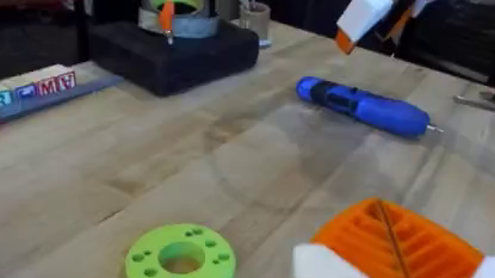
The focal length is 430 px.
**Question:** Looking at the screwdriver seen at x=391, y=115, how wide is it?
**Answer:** 4 cm

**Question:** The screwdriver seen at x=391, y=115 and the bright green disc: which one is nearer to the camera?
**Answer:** the bright green disc

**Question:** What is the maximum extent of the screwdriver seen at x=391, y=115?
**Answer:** 23 cm

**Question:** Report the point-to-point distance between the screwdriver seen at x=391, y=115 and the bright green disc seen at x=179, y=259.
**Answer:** 38 cm

